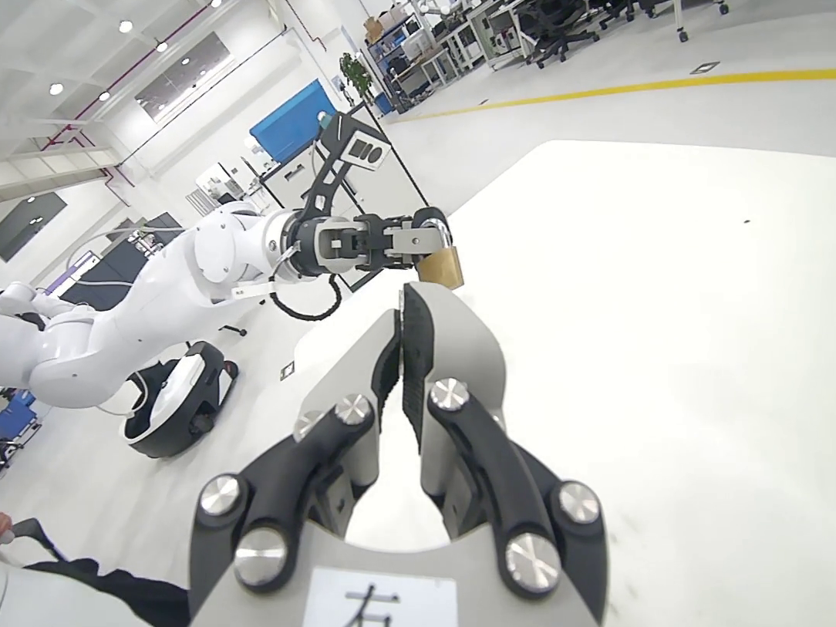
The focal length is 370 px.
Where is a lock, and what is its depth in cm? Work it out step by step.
Pixel: (442, 266)
Edges: (419, 275), (461, 266)
Span in pixels = sqrt((461 - 419)^2 + (275 - 266)^2) = 43 px
True span ≈ 3.6 cm
Depth = focal length * true span / span in pixels = 370 * 3.6 / 43 = 31.0 cm
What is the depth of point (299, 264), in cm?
37.4
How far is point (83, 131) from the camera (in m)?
5.566
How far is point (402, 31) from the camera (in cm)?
495.2
